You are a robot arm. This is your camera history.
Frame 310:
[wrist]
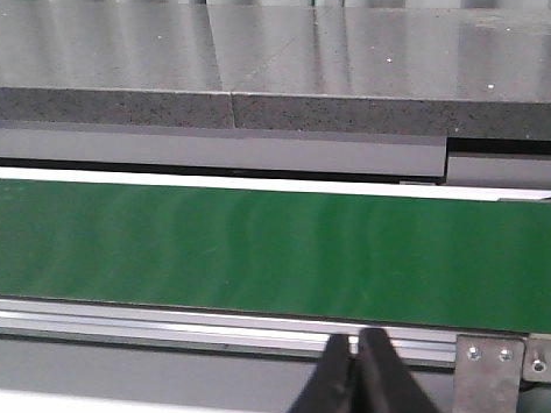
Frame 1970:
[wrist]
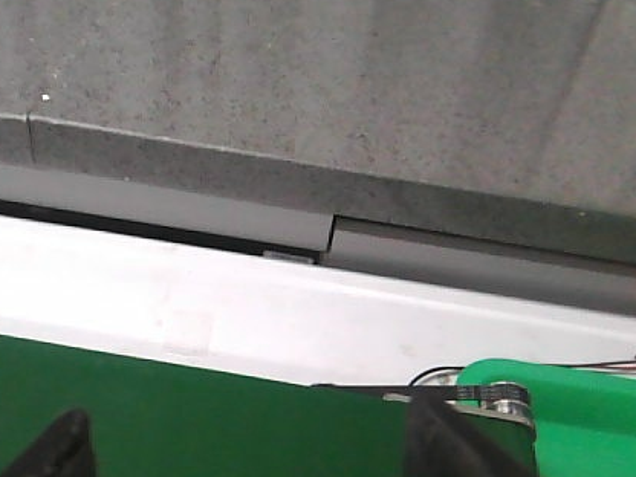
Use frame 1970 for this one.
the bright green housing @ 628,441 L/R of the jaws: Right.
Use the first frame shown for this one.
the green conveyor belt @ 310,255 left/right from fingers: Left: 0.031 meters.
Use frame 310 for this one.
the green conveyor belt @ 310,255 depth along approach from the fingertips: 0.229 meters.
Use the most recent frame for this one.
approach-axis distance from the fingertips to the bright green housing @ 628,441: 0.304 meters.
